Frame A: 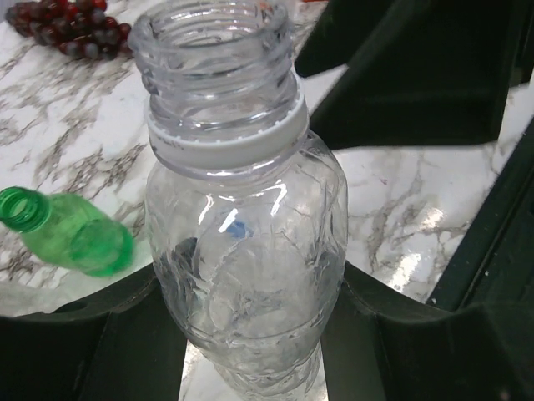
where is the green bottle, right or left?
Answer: Left.
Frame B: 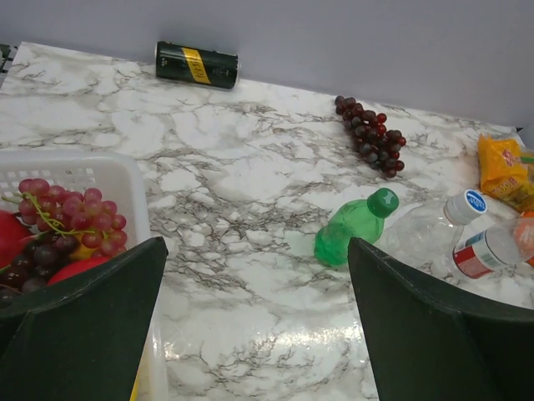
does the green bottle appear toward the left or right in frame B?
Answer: Right.
